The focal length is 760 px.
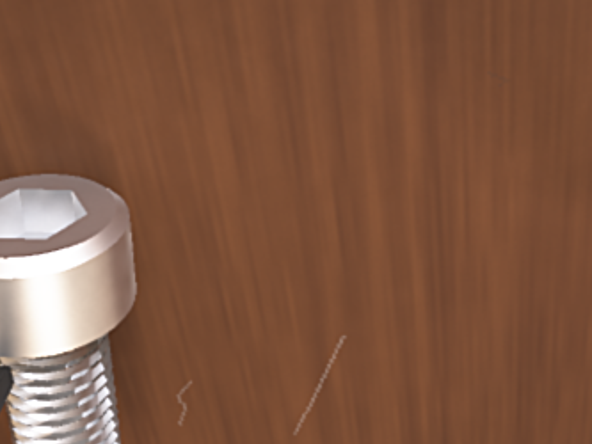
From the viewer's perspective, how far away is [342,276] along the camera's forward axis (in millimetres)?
153

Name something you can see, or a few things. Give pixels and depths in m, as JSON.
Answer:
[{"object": "bolt", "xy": [47, 318], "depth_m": 0.120}]

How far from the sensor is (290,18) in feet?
0.41

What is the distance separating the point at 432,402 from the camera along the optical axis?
0.17 metres

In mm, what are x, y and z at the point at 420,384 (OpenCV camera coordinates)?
(27, 36, 168)

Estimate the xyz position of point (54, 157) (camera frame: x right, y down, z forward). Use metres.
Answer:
(-0.044, -0.012, 0.139)

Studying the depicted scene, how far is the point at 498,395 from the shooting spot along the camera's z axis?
17.0 centimetres

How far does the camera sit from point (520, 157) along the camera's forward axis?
13.9 cm

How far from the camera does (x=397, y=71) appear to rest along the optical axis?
0.429ft

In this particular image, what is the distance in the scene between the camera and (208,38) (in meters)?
0.13

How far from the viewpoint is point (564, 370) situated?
6.56 inches
